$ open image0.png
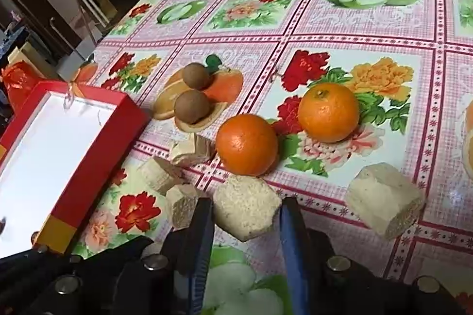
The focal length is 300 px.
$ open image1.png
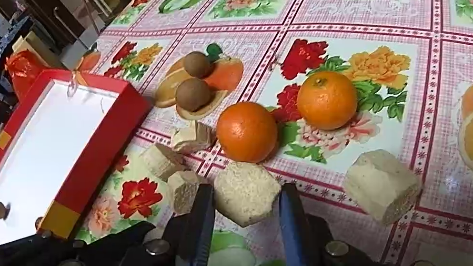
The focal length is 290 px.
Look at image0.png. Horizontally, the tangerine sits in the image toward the right.
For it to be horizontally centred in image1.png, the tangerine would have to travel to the left.
